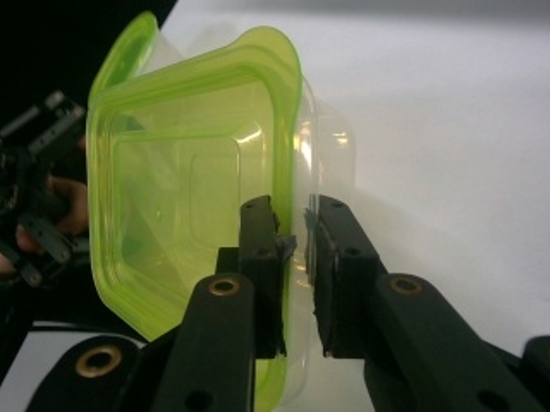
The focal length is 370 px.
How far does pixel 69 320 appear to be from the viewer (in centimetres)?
34.4

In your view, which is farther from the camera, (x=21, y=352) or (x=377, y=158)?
(x=21, y=352)

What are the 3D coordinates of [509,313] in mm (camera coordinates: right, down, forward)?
(82, 38, 134)

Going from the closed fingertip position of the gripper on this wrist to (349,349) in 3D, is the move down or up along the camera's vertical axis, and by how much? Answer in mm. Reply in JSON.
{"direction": "down", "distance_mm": 24}

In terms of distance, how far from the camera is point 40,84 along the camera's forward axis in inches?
38.22

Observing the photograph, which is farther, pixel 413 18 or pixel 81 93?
pixel 81 93

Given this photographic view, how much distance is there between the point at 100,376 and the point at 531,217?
14.9cm

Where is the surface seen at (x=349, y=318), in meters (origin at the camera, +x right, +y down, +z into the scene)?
(0.015, 0.023, 0.078)

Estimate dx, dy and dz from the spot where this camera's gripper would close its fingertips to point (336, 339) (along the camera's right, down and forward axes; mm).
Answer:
(9, 22, -34)

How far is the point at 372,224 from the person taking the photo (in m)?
0.18

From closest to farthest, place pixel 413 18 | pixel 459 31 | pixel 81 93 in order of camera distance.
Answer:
pixel 459 31 < pixel 413 18 < pixel 81 93

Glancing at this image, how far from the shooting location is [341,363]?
16.8 cm

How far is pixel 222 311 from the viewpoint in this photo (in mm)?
64

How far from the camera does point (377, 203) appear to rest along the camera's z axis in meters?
0.18

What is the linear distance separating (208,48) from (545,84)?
11.62 inches

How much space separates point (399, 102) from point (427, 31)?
0.136ft

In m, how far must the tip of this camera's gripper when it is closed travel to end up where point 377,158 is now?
0.10

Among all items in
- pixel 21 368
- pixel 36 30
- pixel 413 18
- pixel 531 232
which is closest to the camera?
pixel 531 232

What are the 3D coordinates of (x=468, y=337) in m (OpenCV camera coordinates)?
(0.029, 0.020, 0.057)

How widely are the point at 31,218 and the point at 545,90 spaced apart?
30.0cm

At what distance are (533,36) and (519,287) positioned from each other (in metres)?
0.11

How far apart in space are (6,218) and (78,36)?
91.7cm

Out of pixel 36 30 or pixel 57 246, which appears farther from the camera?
pixel 36 30

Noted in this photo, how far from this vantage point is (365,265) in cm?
7.6

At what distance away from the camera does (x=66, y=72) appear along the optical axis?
3.247ft

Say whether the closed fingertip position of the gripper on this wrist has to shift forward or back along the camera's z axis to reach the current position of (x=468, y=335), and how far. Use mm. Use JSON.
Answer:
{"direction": "back", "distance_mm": 55}

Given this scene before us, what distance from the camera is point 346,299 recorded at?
77 millimetres
